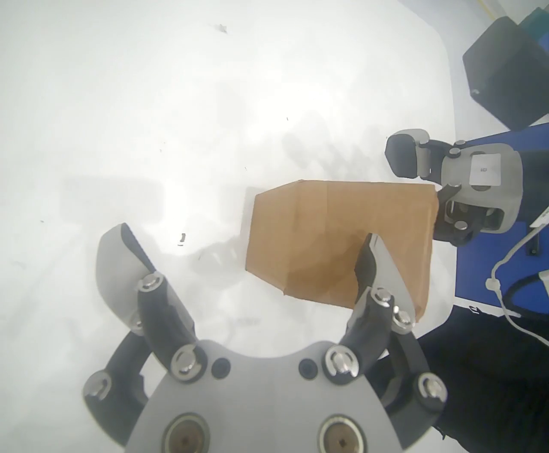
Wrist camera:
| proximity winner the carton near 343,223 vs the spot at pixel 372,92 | The carton near 343,223 |
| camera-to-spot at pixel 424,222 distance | 4.9 inches |
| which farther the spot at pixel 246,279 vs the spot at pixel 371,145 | The spot at pixel 371,145 |
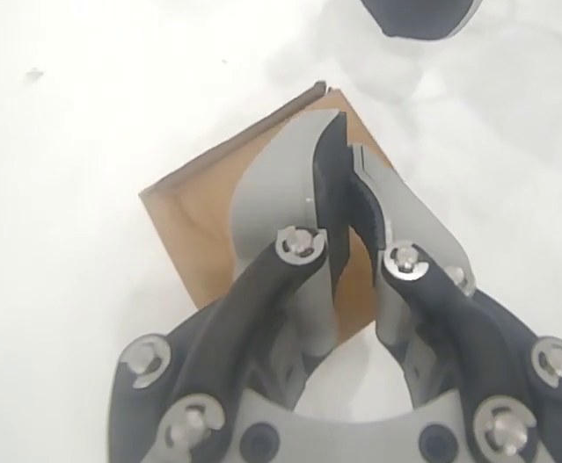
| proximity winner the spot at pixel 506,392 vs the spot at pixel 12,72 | The spot at pixel 506,392 |
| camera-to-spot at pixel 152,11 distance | 10.0 inches |
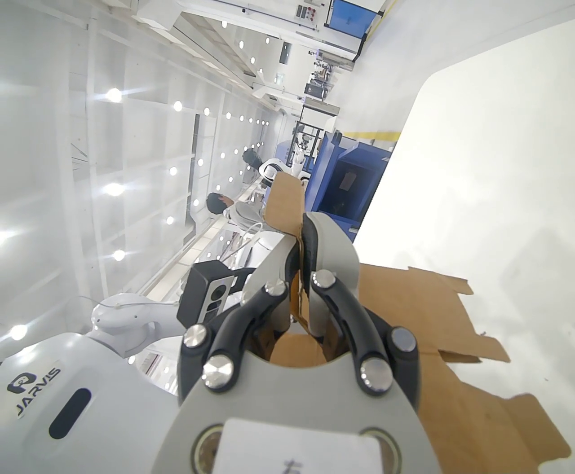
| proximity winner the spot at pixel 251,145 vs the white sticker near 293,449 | The white sticker near 293,449 |
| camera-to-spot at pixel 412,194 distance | 18.5 inches |
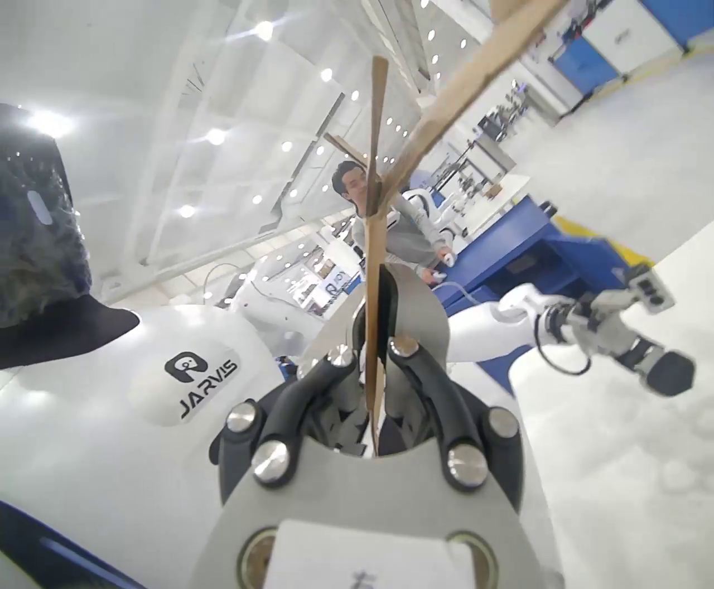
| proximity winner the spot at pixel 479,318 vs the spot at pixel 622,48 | The spot at pixel 479,318 |
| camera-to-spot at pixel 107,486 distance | 6.7 inches |
